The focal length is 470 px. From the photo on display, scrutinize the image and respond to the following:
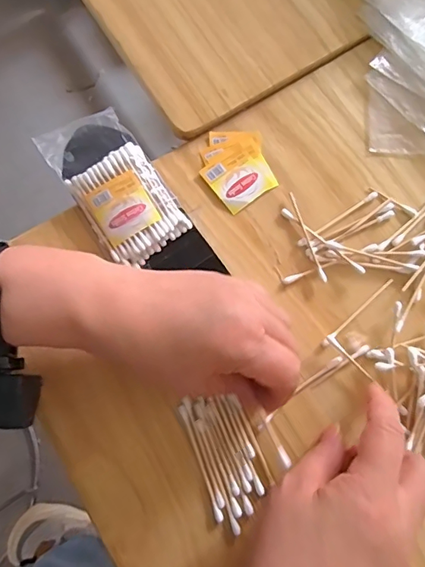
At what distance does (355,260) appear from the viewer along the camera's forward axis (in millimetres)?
335

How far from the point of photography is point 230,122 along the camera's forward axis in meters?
0.356

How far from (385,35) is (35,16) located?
0.876 m

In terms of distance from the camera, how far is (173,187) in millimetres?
350

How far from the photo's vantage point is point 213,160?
34.8 cm

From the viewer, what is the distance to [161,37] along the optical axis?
0.363 meters

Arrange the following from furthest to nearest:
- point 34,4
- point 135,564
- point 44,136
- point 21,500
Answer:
point 34,4
point 21,500
point 44,136
point 135,564

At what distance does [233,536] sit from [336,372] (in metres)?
0.121

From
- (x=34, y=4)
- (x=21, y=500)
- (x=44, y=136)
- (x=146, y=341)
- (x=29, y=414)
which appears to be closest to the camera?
(x=146, y=341)

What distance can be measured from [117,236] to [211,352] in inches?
4.82

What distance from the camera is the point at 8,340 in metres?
0.260

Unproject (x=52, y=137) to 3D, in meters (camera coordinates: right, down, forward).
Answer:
(-0.118, -0.107, 0.342)

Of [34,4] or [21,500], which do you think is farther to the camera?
[34,4]

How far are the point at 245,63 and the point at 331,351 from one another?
23.1cm

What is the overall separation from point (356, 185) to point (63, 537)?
608 mm

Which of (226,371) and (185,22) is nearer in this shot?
(226,371)

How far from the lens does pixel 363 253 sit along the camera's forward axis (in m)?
0.333

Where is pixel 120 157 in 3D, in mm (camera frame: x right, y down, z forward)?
(-66, -90, 335)

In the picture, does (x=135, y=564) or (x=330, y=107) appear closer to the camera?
(x=135, y=564)

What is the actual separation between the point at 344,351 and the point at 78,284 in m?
0.180

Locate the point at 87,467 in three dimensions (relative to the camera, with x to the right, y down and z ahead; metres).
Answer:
(-0.079, 0.116, 0.316)

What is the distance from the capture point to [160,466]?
31.8 centimetres

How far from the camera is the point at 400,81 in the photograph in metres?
0.351
